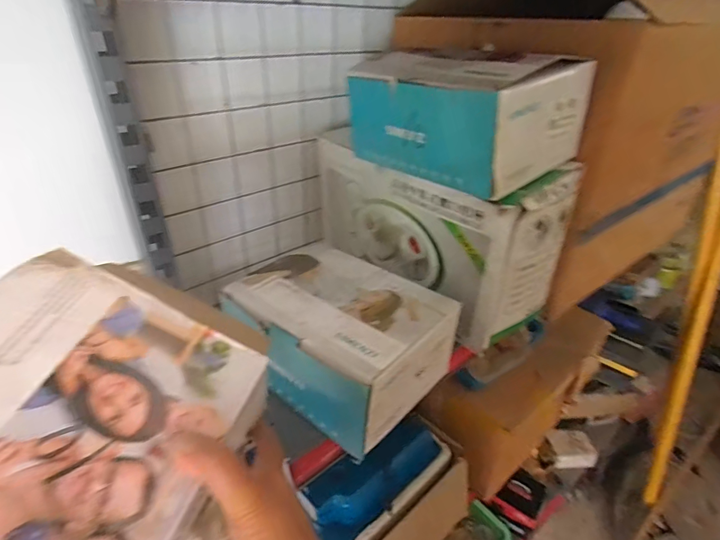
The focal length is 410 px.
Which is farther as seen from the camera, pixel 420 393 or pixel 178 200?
pixel 178 200

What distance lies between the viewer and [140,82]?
41.3 centimetres

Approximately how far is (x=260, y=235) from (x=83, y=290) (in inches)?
14.39

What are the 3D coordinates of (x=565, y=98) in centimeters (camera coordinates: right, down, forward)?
(19.7, -16.4, 39.7)

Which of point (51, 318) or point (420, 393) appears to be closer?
point (51, 318)

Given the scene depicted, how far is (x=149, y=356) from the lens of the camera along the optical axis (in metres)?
0.250

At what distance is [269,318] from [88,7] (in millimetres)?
316

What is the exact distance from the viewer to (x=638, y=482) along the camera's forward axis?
1.468m

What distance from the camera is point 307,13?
20.77 inches

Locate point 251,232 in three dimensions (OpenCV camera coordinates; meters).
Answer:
(-0.158, -0.055, 0.602)

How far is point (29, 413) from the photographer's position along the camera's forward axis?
215mm

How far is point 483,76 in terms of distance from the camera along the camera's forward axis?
359 mm

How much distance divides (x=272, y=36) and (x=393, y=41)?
0.209m

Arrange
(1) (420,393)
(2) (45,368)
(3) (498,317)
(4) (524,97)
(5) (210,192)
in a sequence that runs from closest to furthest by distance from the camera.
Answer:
1. (2) (45,368)
2. (4) (524,97)
3. (1) (420,393)
4. (3) (498,317)
5. (5) (210,192)

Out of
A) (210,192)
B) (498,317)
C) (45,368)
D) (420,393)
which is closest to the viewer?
(45,368)

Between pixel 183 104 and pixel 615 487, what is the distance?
5.914 feet

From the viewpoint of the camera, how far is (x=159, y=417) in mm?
236

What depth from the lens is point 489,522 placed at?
1199mm

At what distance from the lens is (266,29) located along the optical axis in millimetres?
499

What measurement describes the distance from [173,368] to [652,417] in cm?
200.6

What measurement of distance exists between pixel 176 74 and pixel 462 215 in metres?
0.344

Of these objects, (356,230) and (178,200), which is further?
(356,230)

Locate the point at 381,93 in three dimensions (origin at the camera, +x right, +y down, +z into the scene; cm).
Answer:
(2.2, -18.4, 43.3)
